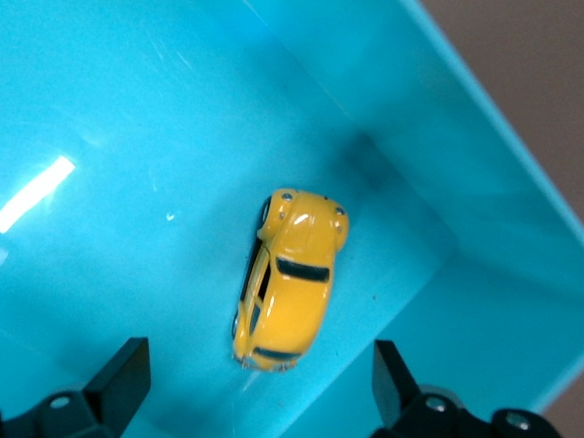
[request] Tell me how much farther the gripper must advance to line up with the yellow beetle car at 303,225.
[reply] 0.041 m
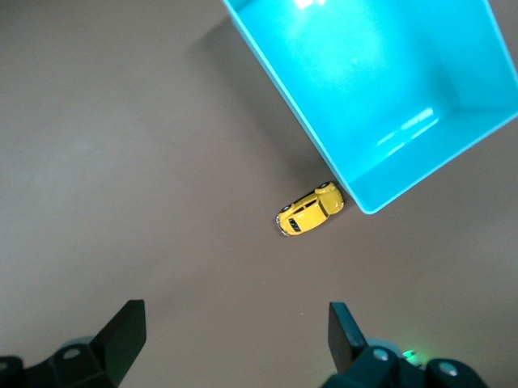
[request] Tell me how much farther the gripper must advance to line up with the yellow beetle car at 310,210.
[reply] 0.307 m
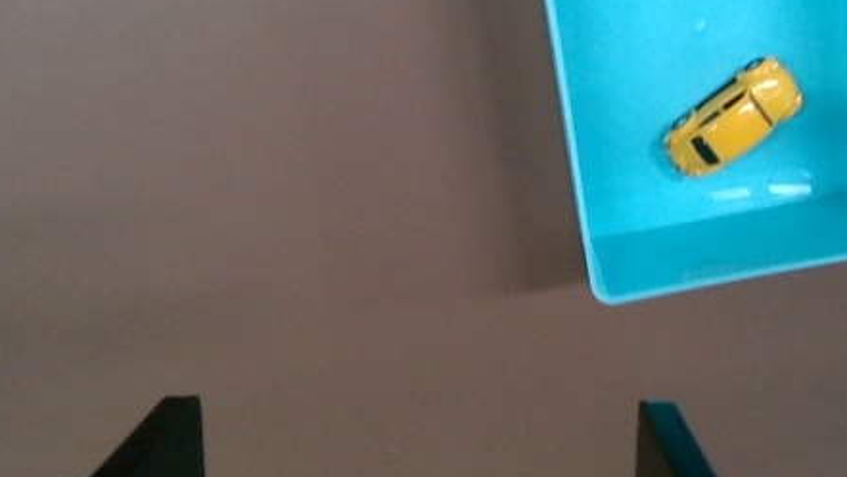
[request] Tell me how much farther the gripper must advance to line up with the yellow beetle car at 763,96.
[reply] 0.381 m
